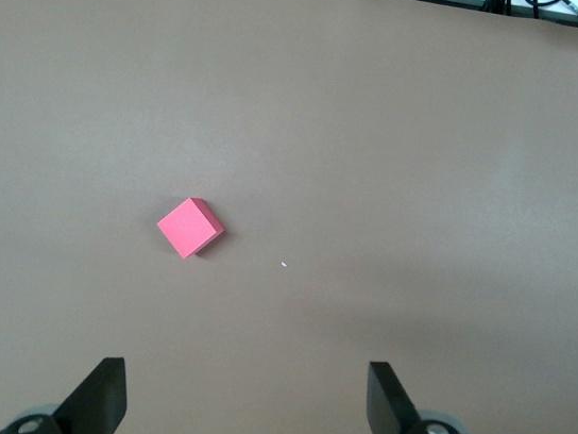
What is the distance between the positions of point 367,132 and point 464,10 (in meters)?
0.22

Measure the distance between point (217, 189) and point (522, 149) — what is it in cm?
44.6

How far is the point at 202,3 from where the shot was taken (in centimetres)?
60.9

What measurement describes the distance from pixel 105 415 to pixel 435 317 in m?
0.56

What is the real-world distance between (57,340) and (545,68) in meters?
0.83

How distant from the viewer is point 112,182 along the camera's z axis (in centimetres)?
61.4

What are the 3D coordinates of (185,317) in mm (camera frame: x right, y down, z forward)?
(-158, 152, 616)

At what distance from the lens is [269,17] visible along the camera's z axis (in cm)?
60.8

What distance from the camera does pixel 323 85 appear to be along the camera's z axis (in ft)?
1.99

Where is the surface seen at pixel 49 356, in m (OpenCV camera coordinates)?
(-0.375, 0.218, 0.620)

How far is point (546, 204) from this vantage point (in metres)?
0.60

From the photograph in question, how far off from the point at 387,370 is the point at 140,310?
54.9cm

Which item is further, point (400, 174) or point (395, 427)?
point (400, 174)

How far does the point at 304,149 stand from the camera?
60.9 cm

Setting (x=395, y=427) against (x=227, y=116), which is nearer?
(x=395, y=427)

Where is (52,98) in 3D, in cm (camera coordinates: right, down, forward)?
(-36.1, -18.1, 61.4)

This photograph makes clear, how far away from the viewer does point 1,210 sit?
61.7cm

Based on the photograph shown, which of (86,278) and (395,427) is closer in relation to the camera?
(395,427)

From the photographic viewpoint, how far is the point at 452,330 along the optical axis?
23.97 inches

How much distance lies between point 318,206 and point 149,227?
25.6cm

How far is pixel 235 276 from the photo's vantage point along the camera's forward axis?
0.61m
